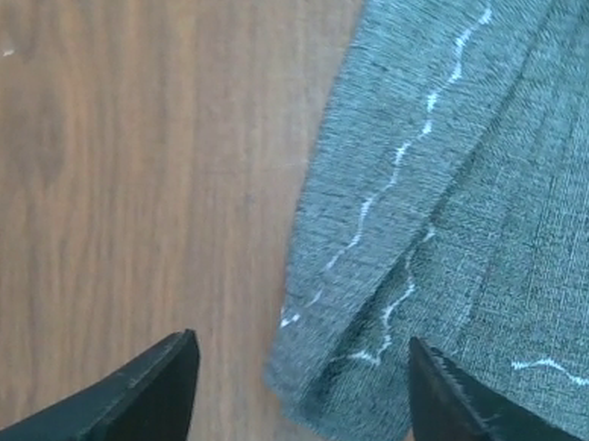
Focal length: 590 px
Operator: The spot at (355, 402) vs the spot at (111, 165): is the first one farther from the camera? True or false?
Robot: False.
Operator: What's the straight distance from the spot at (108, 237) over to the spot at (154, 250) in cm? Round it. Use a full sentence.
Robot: Measured point to point, the spot at (108, 237) and the spot at (154, 250) are 2 cm apart.
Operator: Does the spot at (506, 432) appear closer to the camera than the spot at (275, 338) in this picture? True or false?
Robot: True.
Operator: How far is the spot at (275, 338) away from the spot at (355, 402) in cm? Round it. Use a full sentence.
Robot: Between the spot at (275, 338) and the spot at (355, 402), the distance is 4 cm.
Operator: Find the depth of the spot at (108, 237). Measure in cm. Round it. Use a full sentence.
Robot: From the lens, the spot at (108, 237) is about 23 cm away.
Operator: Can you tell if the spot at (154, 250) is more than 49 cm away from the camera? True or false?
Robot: False.
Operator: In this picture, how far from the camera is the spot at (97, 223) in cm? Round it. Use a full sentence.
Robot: The camera is separated from the spot at (97, 223) by 24 cm.
